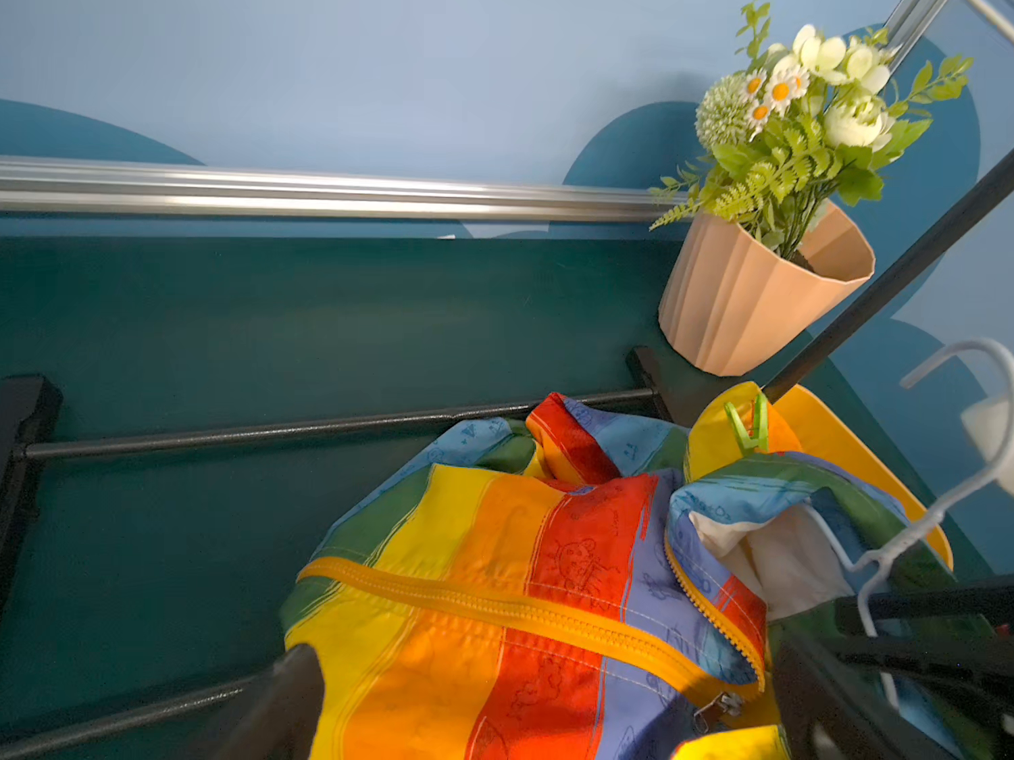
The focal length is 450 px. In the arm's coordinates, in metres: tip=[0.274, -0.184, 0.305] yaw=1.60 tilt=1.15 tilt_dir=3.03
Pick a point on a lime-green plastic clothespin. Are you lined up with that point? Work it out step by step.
Lime-green plastic clothespin: at (758, 409)
Spot straight below the gripper: (441, 709)
Error right in the picture ≈ 0.212 m
Error up in the picture ≈ 0.182 m
Picture right, in the arm's axes = (cos(yaw), sin(yaw)) = (cos(1.60), sin(1.60)) = (-0.029, 1.000)
Picture up, in the arm's axes = (-sin(yaw), cos(yaw)) = (-1.000, -0.029)
Move = error right × picture right + error up × picture up = 0.212 × (-0.029, 1.000) + 0.182 × (-1.000, -0.029) = (-0.188, 0.207) m
Target = tip + move = (0.274, -0.184) + (-0.188, 0.207) = (0.086, 0.023) m
Length of the move = √((-0.188)² + 0.207²) = 0.280 m
Lined up (within 0.02 m)? 0.280 ≥ 0.02, so no
